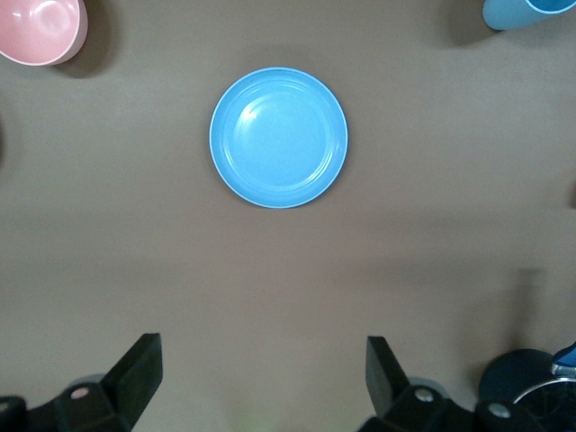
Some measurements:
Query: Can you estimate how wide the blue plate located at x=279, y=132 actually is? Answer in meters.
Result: 0.20 m
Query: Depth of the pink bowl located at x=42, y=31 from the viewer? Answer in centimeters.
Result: 48 cm
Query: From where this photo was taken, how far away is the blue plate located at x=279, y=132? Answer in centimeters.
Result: 51 cm
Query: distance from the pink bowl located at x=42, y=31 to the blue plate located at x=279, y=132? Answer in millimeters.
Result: 359 mm
